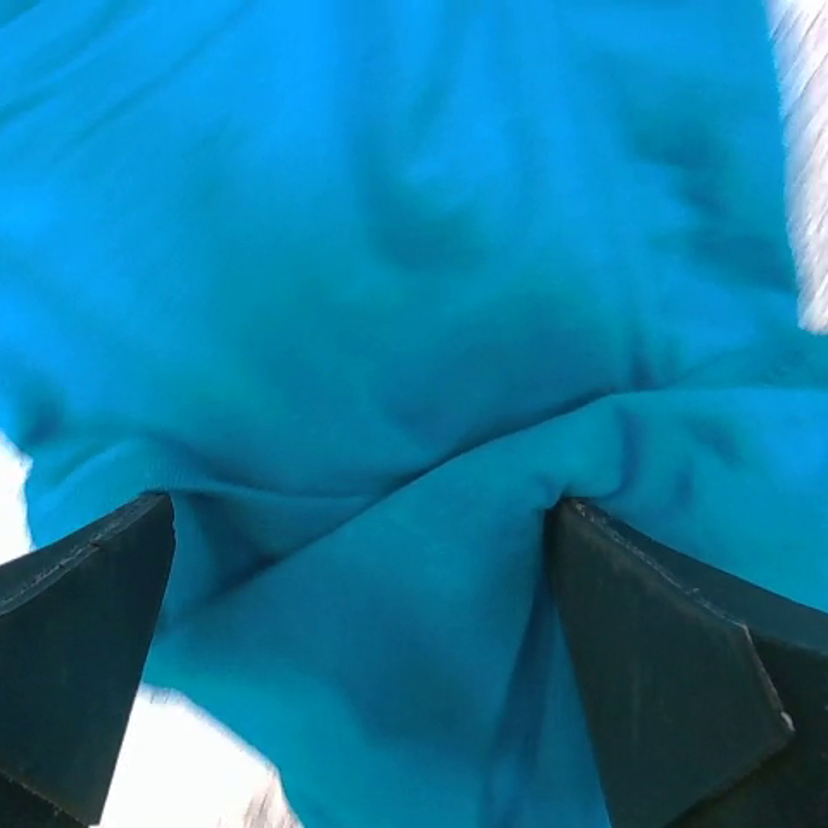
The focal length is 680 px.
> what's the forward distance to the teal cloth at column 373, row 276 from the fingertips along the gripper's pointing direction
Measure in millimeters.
It's 44 millimeters.
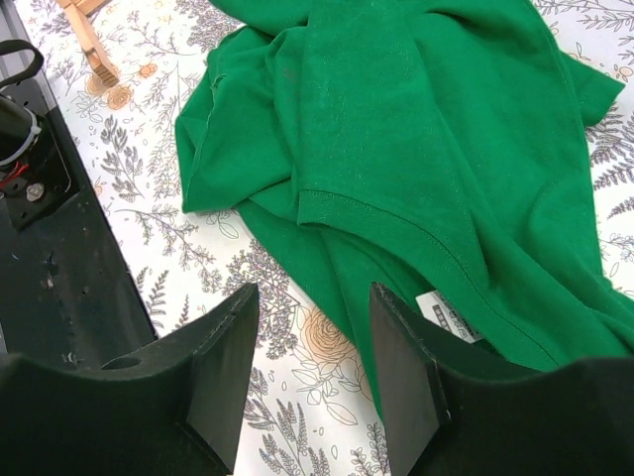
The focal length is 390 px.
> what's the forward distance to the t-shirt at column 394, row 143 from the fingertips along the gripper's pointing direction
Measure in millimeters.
It's 105 millimeters.
